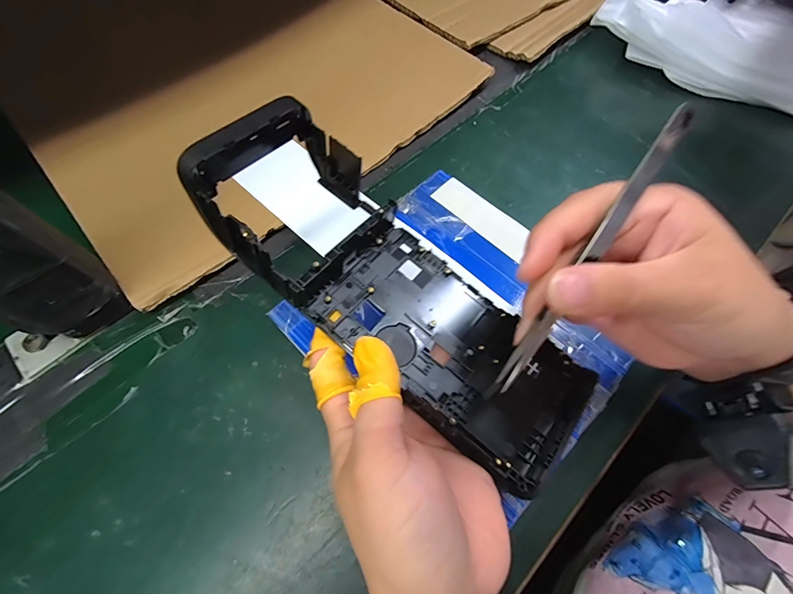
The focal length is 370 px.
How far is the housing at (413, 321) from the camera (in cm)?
18.6
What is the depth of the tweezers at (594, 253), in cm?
15.0
